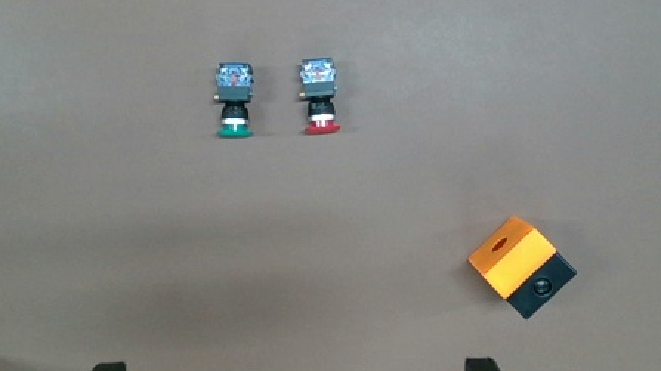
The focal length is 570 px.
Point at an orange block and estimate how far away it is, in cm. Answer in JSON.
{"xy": [516, 249], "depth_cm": 57.3}
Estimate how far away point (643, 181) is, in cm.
63.9
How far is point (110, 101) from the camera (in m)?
0.64
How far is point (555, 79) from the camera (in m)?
0.63
